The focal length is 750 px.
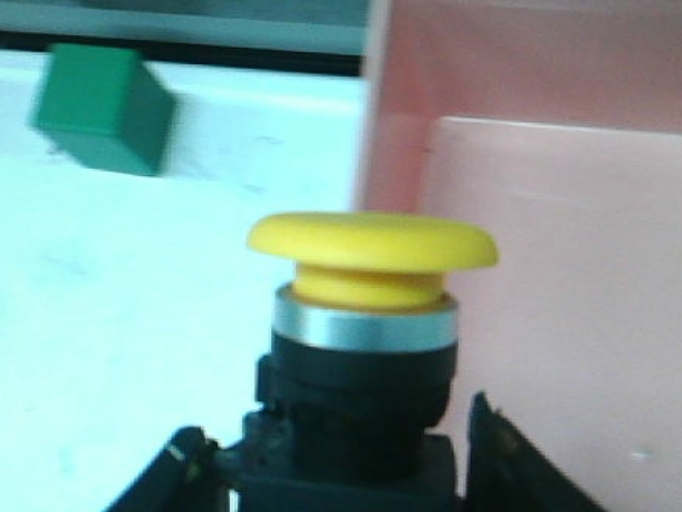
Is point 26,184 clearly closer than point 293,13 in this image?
No

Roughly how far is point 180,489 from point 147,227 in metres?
0.32

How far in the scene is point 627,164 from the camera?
35.7 centimetres

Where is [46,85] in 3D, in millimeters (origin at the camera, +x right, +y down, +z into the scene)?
(-146, -85, 377)

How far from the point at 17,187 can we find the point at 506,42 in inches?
10.81

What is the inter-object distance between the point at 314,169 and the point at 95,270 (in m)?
0.13

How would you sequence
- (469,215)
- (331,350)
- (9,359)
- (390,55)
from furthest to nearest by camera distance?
(9,359) → (469,215) → (390,55) → (331,350)

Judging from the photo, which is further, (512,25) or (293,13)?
(293,13)

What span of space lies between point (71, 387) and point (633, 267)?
0.28 m

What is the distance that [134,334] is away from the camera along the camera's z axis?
381mm

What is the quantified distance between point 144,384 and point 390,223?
0.982 ft

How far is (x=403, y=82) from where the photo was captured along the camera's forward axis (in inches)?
12.22

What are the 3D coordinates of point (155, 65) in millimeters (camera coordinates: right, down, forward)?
(-104, -107, 426)

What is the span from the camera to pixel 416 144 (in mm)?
343

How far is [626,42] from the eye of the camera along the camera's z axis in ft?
0.97

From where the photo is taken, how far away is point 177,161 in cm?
40.7

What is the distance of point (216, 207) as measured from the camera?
1.294ft

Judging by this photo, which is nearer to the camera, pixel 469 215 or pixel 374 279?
pixel 374 279

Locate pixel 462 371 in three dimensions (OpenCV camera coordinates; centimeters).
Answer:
(5.5, 5.2, 34.2)

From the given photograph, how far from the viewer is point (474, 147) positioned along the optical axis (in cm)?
37.4

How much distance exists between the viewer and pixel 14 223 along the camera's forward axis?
414 millimetres

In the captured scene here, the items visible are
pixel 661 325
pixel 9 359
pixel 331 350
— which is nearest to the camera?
pixel 331 350

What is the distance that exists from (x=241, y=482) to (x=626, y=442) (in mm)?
268
